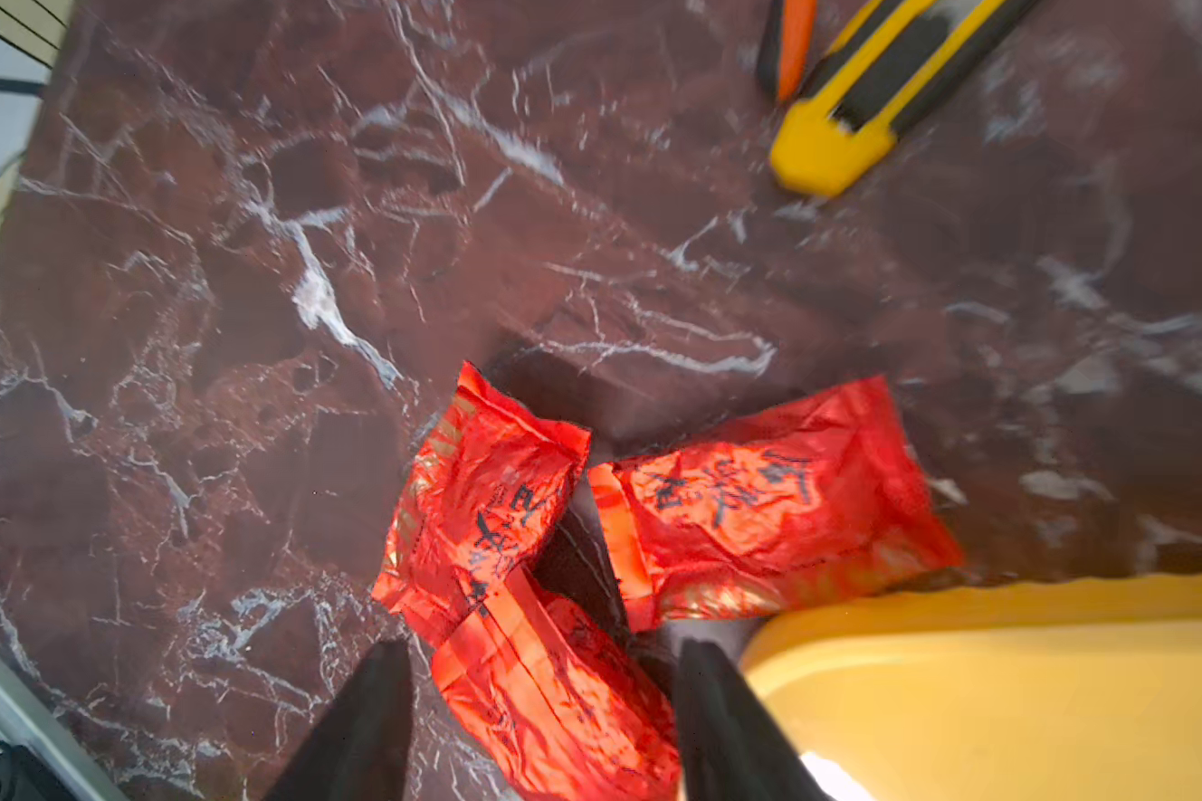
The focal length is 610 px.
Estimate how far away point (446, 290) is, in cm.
25.5
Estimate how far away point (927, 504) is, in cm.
17.0
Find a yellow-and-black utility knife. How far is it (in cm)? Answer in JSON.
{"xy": [931, 24], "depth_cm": 18.3}
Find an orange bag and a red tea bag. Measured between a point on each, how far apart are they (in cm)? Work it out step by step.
Orange bag: at (539, 684), depth ≈ 20.0 cm
Red tea bag: at (781, 515), depth ≈ 18.2 cm
Offset in the image plane ≈ 9.2 cm
Depth offset = 20.0 - 18.2 = 1.8 cm
Total distance = √(offset in the image plane² + depth offset²) = √(9.2² + 1.8²) = 9.4 cm
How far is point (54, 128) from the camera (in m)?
0.343
